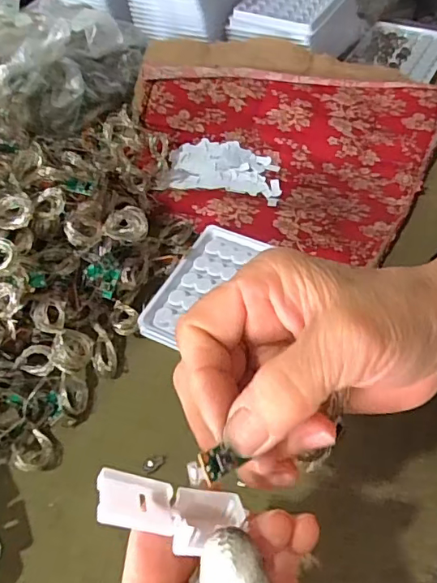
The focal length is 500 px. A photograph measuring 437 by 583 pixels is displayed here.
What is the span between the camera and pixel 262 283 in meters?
0.192

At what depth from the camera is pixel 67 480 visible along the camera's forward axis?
12.30 inches

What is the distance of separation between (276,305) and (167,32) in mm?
414

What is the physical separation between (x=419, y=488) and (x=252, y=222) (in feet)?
0.682

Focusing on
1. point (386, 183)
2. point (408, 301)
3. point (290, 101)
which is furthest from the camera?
point (290, 101)

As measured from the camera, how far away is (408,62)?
1.618 ft

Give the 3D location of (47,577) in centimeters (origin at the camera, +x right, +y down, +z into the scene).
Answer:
(-8.6, 14.4, 28.5)

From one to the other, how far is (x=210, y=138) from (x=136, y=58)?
13.6 cm

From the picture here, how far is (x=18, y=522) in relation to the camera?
0.994 feet

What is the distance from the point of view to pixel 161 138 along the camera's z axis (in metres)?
0.441

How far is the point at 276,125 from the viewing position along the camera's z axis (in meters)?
0.434

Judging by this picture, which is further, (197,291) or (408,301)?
(197,291)

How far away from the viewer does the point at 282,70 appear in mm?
439

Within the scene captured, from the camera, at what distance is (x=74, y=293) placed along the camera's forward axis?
0.357 m

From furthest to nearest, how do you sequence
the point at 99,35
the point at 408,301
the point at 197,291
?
the point at 99,35
the point at 197,291
the point at 408,301

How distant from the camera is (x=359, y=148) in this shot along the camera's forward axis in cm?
41.2

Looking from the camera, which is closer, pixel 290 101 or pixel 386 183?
pixel 386 183

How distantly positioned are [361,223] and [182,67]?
8.95 inches

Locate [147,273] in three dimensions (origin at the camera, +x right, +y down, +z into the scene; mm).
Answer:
(-52, -14, 374)

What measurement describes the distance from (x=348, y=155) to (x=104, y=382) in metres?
0.263

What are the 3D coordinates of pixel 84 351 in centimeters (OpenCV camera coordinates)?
(-8.6, 3.7, 34.2)

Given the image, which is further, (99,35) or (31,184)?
(99,35)

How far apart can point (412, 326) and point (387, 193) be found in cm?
23.6
